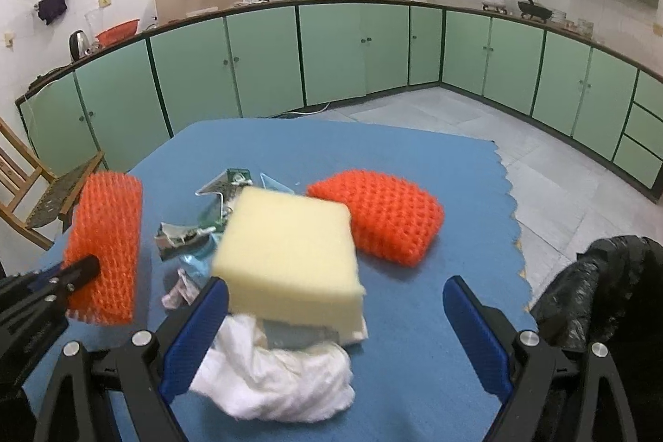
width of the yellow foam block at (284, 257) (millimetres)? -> Best guess: 74 millimetres.
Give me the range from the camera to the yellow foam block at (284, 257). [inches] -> Maybe 5.6 inches.
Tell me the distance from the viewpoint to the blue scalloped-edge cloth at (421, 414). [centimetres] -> It's roughly 13.3 centimetres from the lens.
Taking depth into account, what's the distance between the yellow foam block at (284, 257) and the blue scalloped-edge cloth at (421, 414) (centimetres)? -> The distance is about 12.8 centimetres.
